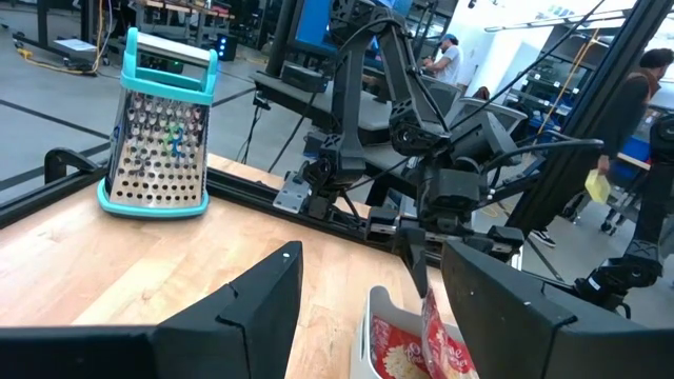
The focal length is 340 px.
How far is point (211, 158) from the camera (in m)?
0.740
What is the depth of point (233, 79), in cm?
443.8
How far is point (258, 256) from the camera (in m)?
0.525
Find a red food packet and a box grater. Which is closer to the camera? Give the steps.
Red food packet: at (396, 346), depth: about 38.2 cm
Box grater: at (153, 184), depth: about 49.1 cm
Comparison: 38.2 < 49.1
Closer to the camera: red food packet
